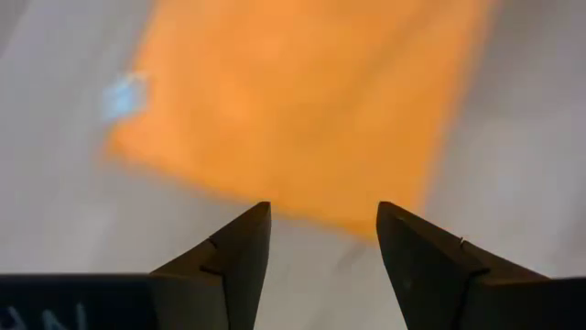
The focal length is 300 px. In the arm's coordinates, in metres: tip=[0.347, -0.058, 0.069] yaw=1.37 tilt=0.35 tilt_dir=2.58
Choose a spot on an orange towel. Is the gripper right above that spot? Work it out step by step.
Orange towel: at (306, 90)
Spot straight below the gripper: (297, 196)
Offset right in the picture: about 0.005 m
Offset up in the picture: about 0.064 m
Picture right, in the arm's axes = (cos(yaw), sin(yaw)) = (cos(1.37), sin(1.37)) = (0.199, 0.980)
Picture up, in the arm's axes = (-sin(yaw), cos(yaw)) = (-0.980, 0.199)
Move = offset right * picture right + offset up * picture up = 0.005 * (0.199, 0.980) + 0.064 * (-0.980, 0.199) = (-0.062, 0.018) m
Goal = tip + move = (0.347, -0.058) + (-0.062, 0.018) = (0.285, -0.040) m
Distance to move = sqrt((-0.062)^2 + 0.018^2) = 0.065 m
Lined up (within 0.02 m)? 0.065 >= 0.02, so no
